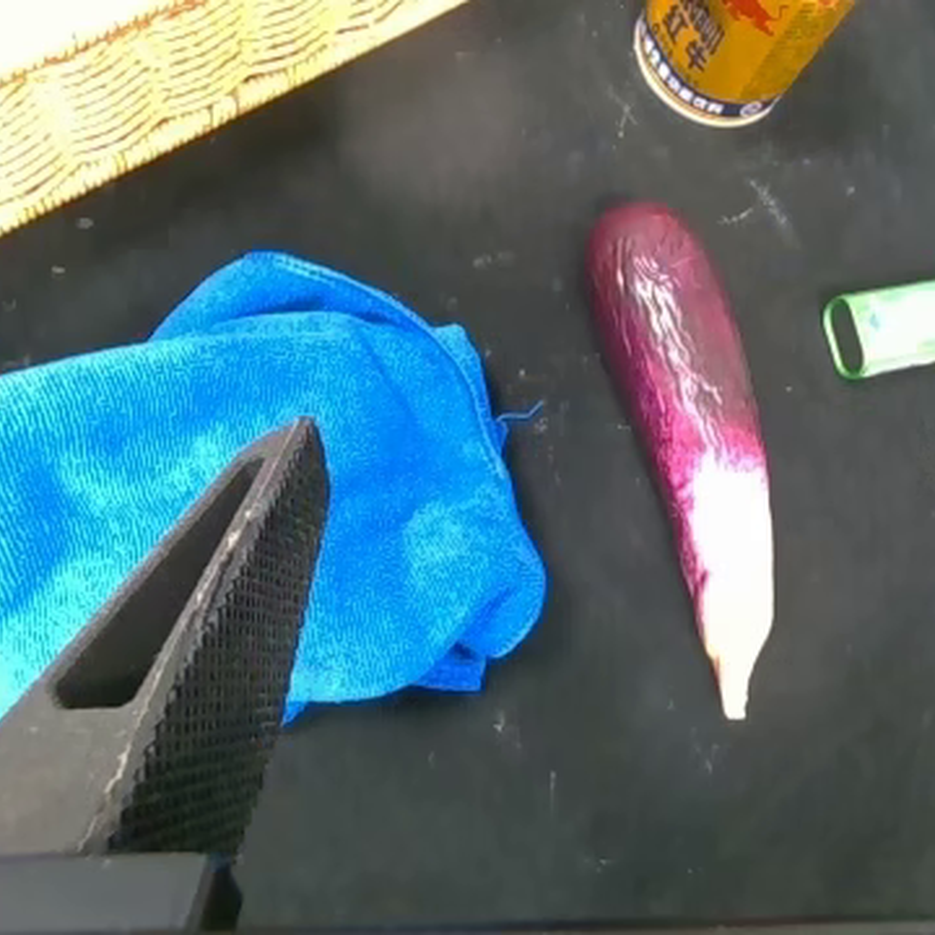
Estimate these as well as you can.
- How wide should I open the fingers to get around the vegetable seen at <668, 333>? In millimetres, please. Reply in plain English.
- The physical width of the vegetable seen at <668, 333> comes out to 36 millimetres.
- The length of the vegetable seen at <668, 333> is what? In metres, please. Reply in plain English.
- The true length of the vegetable seen at <668, 333>, not its pixel size, is 0.149 metres.
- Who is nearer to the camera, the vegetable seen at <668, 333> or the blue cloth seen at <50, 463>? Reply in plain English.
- Between the vegetable seen at <668, 333> and the blue cloth seen at <50, 463>, the one that comes first in depth is the blue cloth.
